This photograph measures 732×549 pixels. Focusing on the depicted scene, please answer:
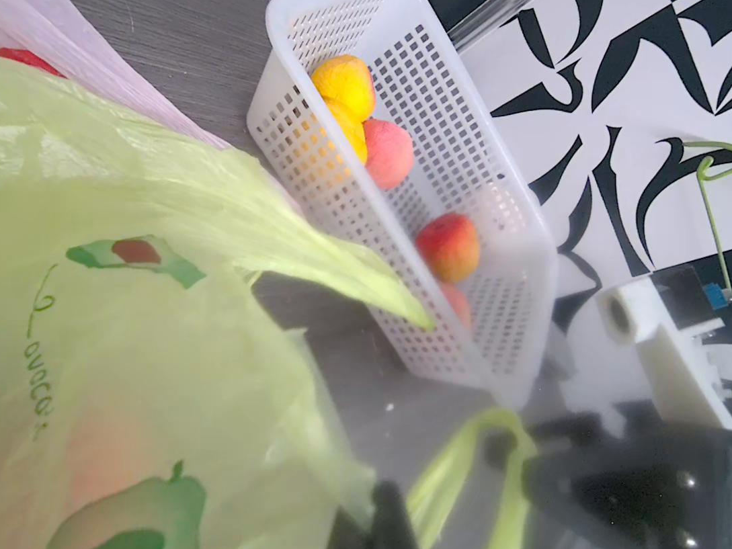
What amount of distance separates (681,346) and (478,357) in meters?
0.143

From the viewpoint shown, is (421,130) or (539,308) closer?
(539,308)

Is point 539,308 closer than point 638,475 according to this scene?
No

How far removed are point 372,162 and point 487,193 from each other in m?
0.182

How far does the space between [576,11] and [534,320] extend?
520mm

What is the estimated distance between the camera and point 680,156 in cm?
62.3

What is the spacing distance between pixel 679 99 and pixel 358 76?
19.48 inches

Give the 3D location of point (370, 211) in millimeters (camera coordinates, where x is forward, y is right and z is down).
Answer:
(320, 4, -43)

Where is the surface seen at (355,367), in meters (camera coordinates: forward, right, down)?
(0.395, -0.009, 0.075)

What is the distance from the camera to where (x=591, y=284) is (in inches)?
28.01

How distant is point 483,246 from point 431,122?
15.9 cm

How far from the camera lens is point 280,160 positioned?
36.7 cm

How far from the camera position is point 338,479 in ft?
0.341

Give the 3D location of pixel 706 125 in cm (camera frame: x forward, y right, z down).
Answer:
(60.1, 45.7, -18.8)

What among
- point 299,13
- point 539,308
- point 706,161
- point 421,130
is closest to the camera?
point 299,13

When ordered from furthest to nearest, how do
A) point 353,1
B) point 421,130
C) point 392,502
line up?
point 421,130, point 353,1, point 392,502

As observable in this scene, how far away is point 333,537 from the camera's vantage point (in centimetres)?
7.9

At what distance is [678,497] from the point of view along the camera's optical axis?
0.607 feet

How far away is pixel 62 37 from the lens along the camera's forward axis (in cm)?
22.9

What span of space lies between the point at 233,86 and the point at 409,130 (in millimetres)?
215

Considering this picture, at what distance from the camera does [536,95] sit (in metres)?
0.746

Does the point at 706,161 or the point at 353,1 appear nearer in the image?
the point at 353,1

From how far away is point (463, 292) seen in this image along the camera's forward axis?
1.740 ft
